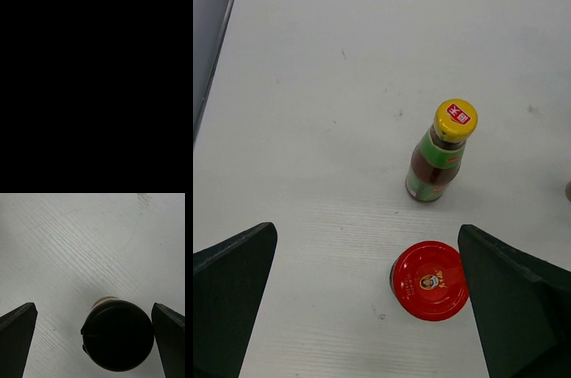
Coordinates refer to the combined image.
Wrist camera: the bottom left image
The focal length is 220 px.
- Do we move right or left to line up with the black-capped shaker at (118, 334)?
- Right.
